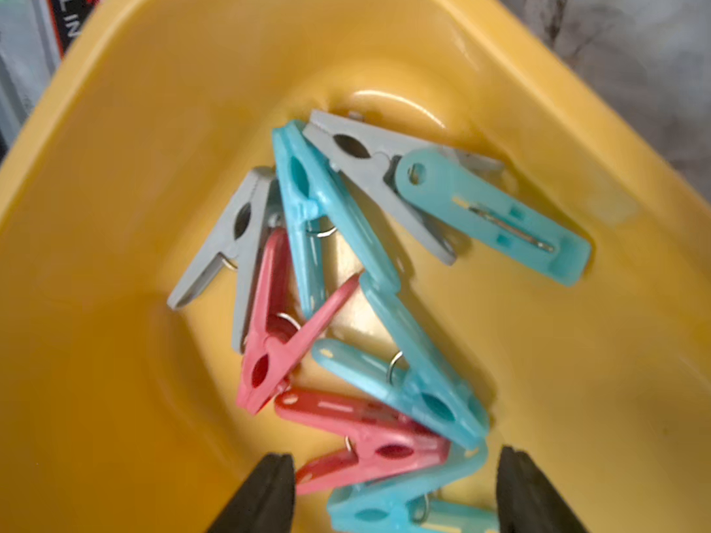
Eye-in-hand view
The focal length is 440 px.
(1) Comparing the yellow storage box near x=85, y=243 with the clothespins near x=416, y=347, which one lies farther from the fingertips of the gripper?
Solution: yellow storage box
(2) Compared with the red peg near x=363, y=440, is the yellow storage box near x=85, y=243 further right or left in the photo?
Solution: left
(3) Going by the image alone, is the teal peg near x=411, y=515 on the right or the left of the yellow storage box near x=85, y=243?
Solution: right
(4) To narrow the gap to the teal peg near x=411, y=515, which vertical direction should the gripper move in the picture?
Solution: down
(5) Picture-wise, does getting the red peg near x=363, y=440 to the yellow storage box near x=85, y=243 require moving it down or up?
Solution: up
